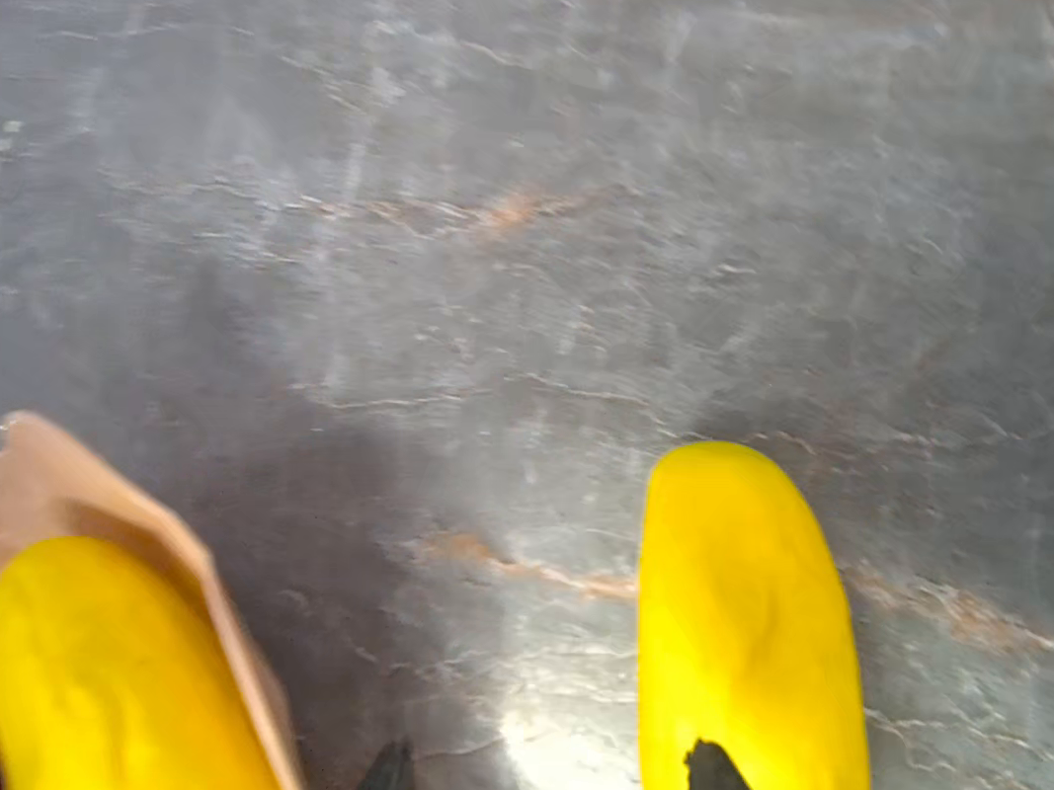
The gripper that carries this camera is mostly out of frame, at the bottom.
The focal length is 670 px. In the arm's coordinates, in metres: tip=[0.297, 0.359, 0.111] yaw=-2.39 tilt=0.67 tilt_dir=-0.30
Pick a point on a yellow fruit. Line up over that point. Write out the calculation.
Yellow fruit: pixel (747, 643)
Where the gripper would land: (636, 672)
Gap right in the image ≈ 0.024 m
Gap up in the image ≈ 0.009 m
Image right, in the arm's axes = (cos(yaw), sin(yaw)) = (cos(-2.39), sin(-2.39)) = (-0.731, -0.683)
Image up, in the arm's axes = (-sin(yaw), cos(yaw)) = (0.683, -0.731)
Move = gap right · image right + gap up · image up = 0.024 · (-0.731, -0.683) + 0.009 · (0.683, -0.731) = (-0.011, -0.023) m
Goal = tip + move = (0.297, 0.359) + (-0.011, -0.023) = (0.286, 0.336) m
Length of the move = √((-0.011)² + (-0.023)²) = 0.025 m
Lined up before moving (within 0.02 m)? 0.025 ≥ 0.02, so no
